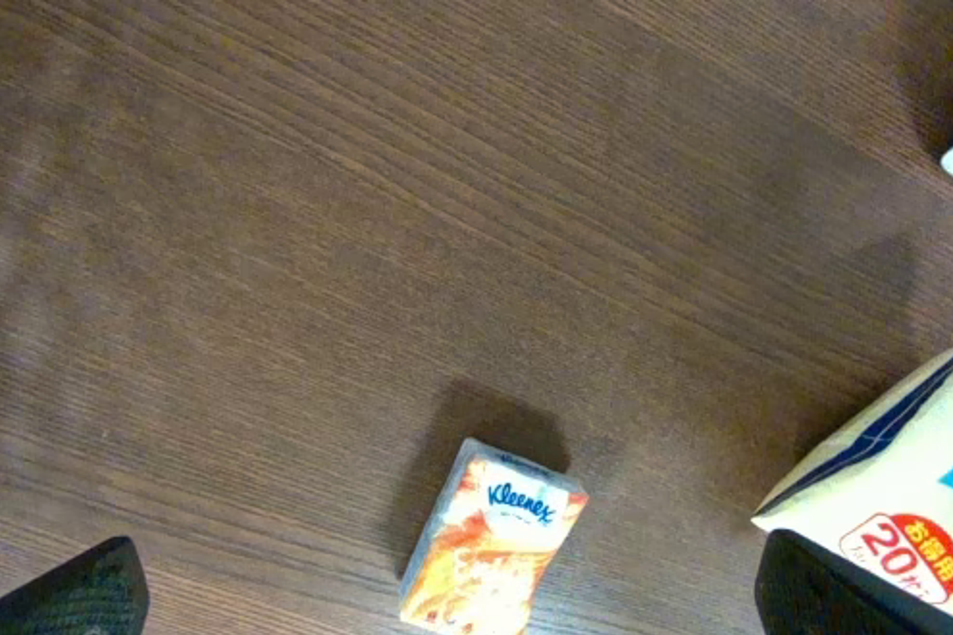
So if I just push forward from here, do I pass within 0.05 meters of the packet located at 507,508? Reply YES or NO. NO
